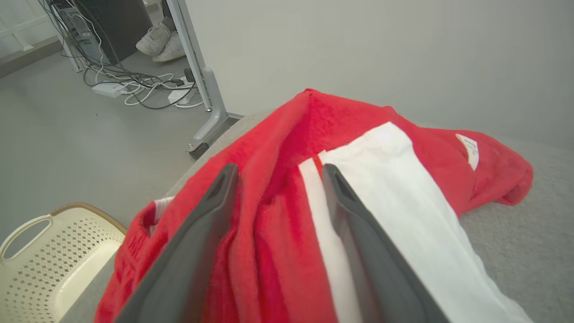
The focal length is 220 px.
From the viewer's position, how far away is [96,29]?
1.283m

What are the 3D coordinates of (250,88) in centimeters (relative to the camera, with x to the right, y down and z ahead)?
(-11.5, -21.0, 69.1)

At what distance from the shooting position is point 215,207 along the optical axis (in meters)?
0.077

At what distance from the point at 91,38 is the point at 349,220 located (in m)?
1.882

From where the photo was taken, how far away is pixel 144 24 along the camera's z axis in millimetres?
1526

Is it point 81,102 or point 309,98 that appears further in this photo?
point 81,102

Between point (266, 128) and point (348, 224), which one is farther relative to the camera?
point (266, 128)

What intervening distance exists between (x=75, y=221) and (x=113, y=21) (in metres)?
1.478

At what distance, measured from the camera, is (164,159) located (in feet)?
2.603

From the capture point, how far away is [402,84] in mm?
486

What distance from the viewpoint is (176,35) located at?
4.393ft

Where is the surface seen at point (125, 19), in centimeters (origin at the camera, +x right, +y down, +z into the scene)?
(-107.6, -91.2, 141.3)

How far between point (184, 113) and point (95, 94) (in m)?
0.694

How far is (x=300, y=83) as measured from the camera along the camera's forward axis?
59.5cm

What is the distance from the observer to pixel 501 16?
13.52 inches

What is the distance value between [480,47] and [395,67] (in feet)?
0.478
